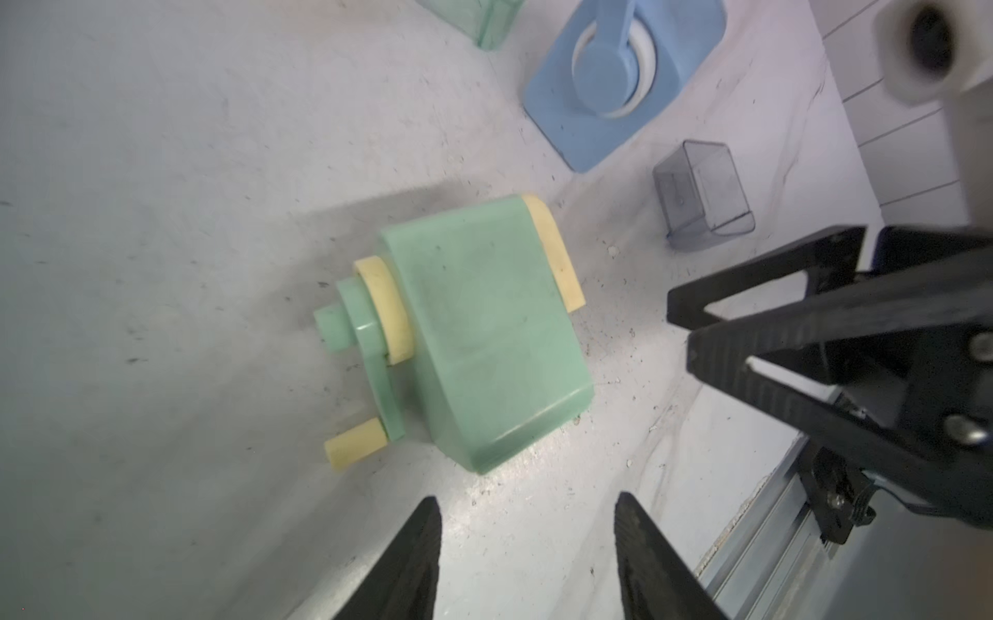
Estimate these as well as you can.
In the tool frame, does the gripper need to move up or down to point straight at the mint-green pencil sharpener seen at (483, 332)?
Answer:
up
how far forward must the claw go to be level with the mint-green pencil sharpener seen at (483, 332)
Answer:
approx. 2.8 centimeters
